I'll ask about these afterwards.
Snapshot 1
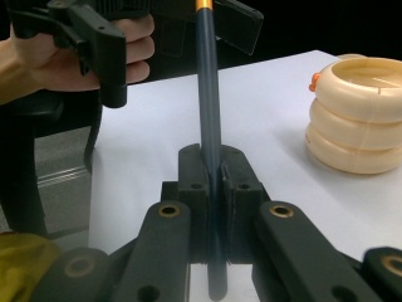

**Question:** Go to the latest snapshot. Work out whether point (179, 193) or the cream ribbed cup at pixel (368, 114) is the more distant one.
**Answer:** The cream ribbed cup at pixel (368, 114)

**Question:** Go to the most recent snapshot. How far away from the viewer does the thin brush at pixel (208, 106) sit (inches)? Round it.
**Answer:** ~4 in

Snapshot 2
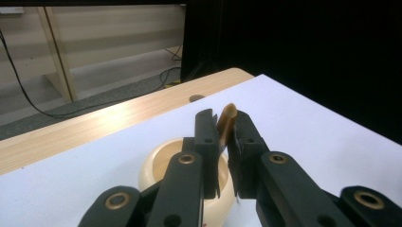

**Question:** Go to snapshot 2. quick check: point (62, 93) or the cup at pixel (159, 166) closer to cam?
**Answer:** The cup at pixel (159, 166)

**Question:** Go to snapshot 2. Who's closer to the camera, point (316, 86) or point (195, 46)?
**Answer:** Point (316, 86)

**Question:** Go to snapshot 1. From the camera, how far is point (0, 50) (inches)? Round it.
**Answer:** ~11 in

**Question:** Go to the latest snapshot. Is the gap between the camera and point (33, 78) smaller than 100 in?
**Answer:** Yes

